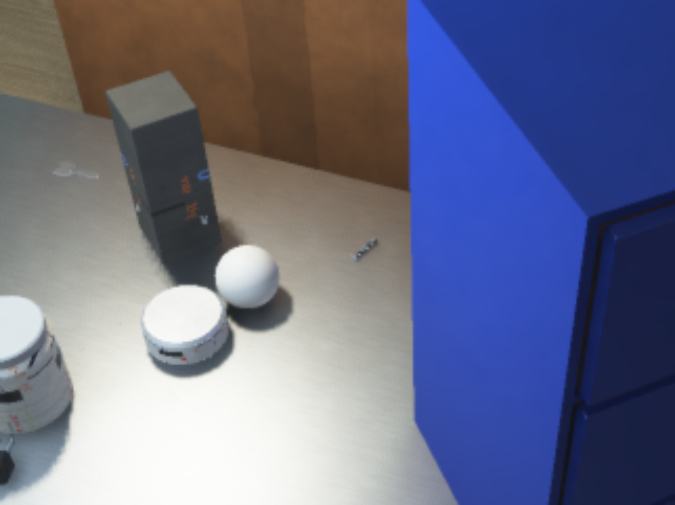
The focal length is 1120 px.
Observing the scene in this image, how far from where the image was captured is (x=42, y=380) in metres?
1.093

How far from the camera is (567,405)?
0.709 metres

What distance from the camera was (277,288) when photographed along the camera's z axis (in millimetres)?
1214

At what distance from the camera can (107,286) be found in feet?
4.141

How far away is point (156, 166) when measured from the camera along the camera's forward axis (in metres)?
1.184

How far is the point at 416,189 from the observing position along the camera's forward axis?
2.866ft

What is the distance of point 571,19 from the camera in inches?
28.25

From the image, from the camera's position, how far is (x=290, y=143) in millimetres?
1595

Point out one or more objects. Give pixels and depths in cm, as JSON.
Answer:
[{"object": "ball", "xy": [248, 277], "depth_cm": 118.0}, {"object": "jar", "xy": [11, 363], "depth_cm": 106.1}]
